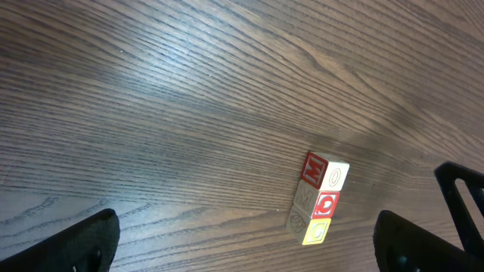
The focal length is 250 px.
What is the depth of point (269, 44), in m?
0.201
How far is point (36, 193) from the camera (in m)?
0.159
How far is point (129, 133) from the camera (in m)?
0.174
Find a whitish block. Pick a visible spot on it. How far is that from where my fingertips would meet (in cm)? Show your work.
Where the fingertips would meet: at (240, 223), depth ≈ 9.5 cm
Whitish block: at (314, 201), depth ≈ 23.9 cm
Forward = object depth - fingertip depth = 23.9 - 9.5 = 14.4 cm
Right of the fingertips ≈ 7.1 cm
Down from the fingertips ≈ 3.0 cm
Straight-line distance = √(forward² + right² + down²) = √(14.4² + 7.1² + 3.0²) = 16.3 cm
